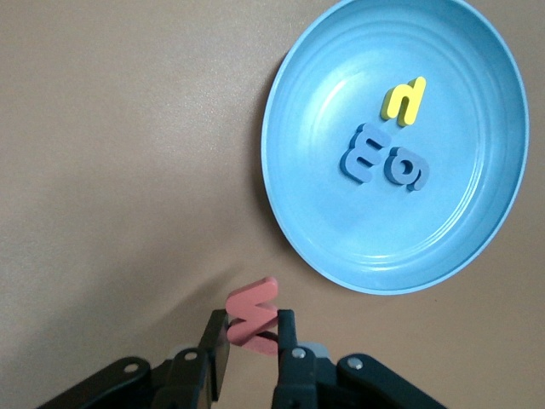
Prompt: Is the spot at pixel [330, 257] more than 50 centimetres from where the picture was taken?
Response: no

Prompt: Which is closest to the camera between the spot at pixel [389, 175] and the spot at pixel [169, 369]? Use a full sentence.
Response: Comparing how far the spot at pixel [389, 175] and the spot at pixel [169, 369] are from the camera, the nearer is the spot at pixel [169, 369].

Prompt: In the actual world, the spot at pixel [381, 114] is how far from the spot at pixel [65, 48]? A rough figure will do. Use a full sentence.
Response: The real-world distance between the spot at pixel [381, 114] and the spot at pixel [65, 48] is approximately 20 centimetres.

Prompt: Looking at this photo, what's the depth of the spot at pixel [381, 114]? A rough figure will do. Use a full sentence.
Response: Measured from the camera, the spot at pixel [381, 114] is 23 centimetres away.

